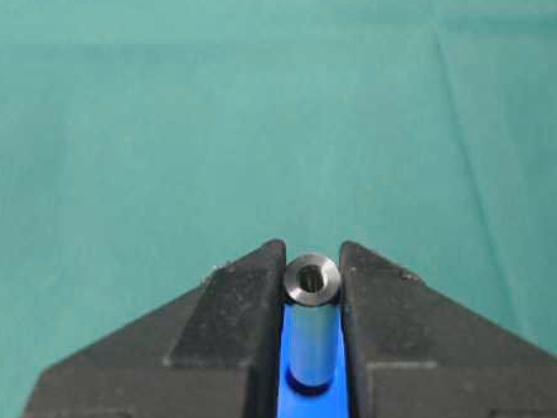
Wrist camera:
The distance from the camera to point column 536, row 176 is 32 cm.
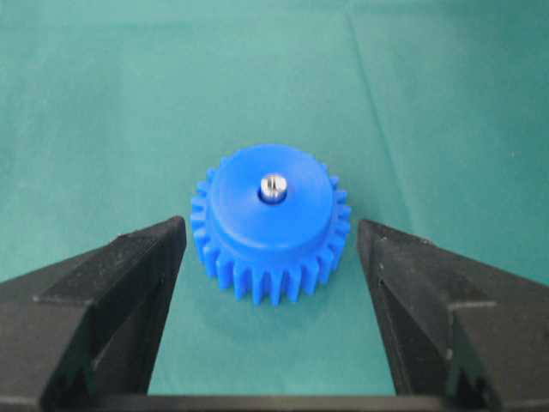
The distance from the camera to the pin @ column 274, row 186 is 26 cm.
